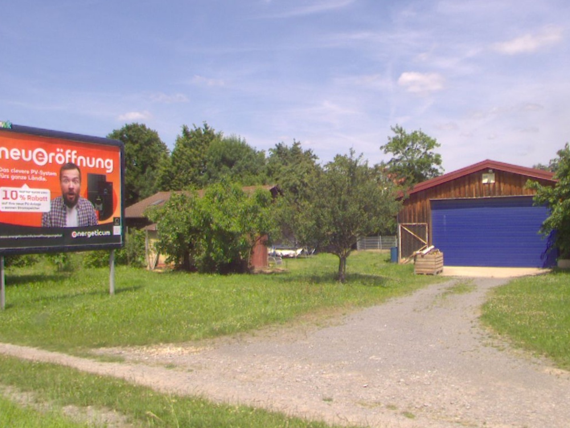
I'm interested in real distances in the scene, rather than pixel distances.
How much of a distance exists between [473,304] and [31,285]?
1354cm

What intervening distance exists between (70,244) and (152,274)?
711 cm

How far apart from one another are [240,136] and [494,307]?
43570mm

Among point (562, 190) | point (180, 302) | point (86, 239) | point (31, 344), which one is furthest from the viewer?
point (562, 190)

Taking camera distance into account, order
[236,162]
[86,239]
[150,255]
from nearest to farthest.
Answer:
[86,239]
[150,255]
[236,162]

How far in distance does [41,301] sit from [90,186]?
308 centimetres

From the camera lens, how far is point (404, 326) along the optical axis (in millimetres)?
11353

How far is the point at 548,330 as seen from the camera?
9500 mm

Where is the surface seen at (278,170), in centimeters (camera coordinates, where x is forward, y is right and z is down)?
(5300, -57, -391)

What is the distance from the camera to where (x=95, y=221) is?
14912 millimetres

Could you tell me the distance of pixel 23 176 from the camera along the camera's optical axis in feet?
43.7

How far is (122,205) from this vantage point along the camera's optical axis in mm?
15627

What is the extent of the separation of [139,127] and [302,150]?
18.1 metres

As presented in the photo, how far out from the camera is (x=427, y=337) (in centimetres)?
999

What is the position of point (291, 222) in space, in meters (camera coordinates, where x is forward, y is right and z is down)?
(18.02, 0.25, 0.27)

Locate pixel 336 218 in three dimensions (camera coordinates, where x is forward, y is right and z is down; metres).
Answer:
(17.59, 1.66, 0.14)

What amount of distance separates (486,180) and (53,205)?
776 inches

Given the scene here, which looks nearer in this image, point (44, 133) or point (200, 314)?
point (200, 314)

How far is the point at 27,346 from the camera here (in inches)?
376

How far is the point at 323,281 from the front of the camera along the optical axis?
60.5ft

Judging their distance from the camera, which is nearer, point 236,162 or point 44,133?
point 44,133

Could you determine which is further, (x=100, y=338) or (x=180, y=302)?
(x=180, y=302)

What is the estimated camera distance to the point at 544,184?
2488cm
